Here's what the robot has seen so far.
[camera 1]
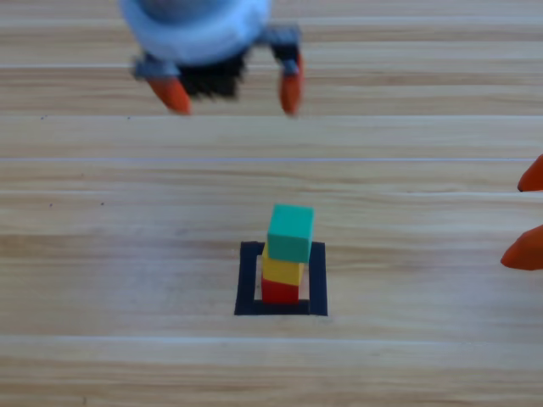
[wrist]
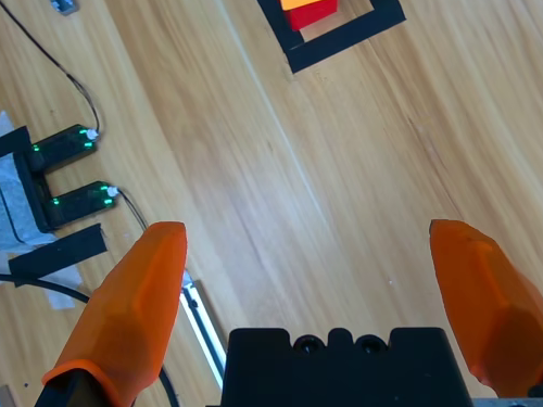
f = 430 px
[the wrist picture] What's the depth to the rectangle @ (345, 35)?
The rectangle @ (345, 35) sits about 13.7 in away.
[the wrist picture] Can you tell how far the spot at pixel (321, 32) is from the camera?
About 13.8 in.
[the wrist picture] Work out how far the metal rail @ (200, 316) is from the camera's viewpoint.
Looks like 13.6 in.
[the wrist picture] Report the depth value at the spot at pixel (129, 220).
Depth: 14.3 in.
